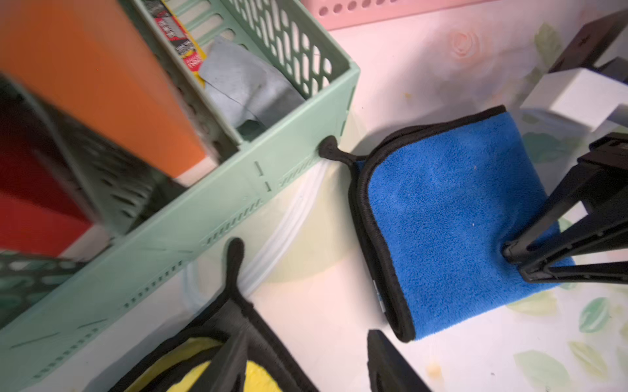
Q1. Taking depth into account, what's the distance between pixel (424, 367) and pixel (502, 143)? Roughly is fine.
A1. Roughly 188 mm.

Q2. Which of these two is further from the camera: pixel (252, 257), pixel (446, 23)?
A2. Pixel (446, 23).

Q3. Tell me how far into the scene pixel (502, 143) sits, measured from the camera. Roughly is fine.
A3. Roughly 186 mm.

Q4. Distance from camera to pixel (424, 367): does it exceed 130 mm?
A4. Yep.

